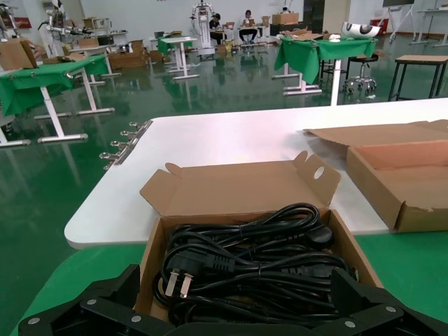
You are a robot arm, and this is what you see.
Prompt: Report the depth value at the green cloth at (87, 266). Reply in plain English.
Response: Approximately 37.0 centimetres.

